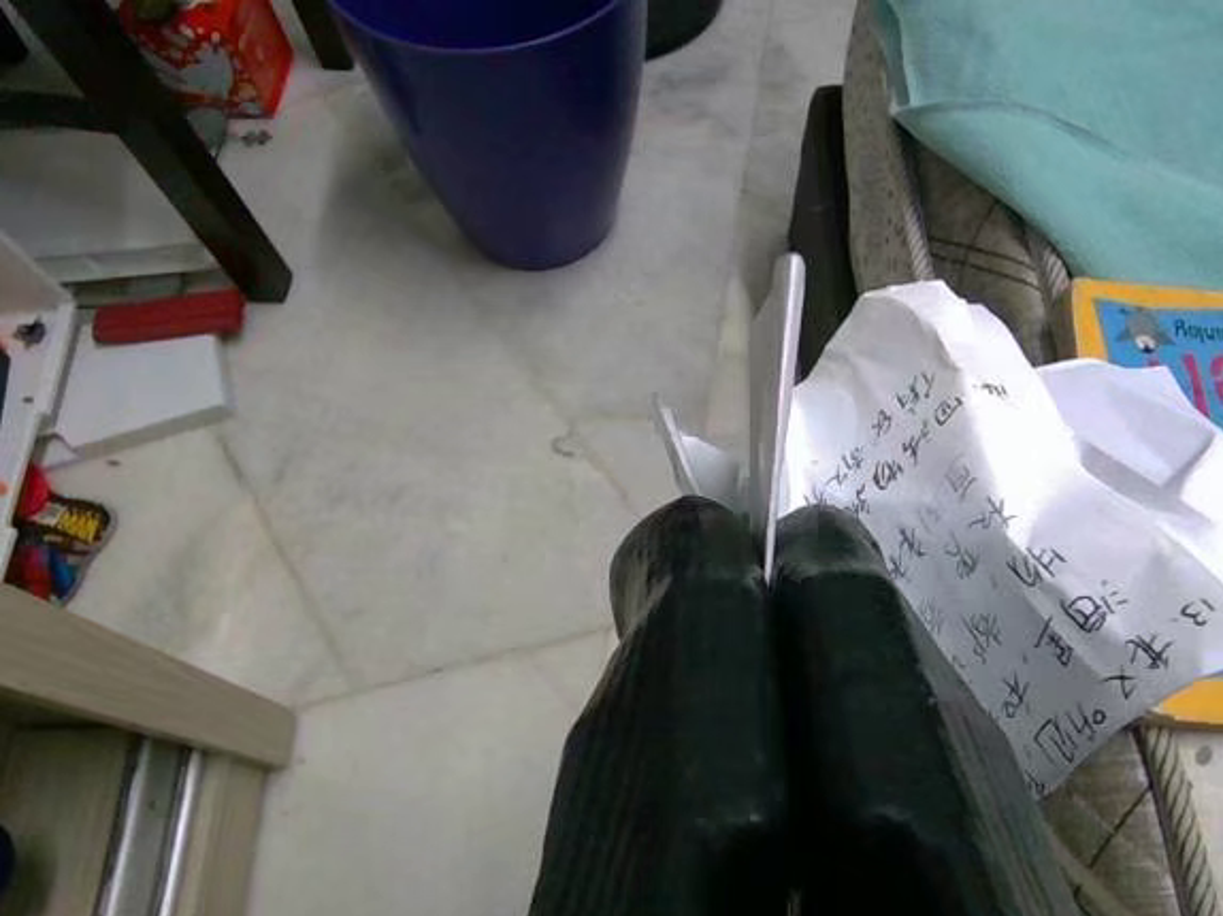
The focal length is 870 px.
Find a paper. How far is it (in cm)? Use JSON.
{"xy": [1091, 574], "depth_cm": 9.8}
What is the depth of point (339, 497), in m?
0.842
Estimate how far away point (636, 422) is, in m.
0.874
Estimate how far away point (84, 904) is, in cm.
59.9
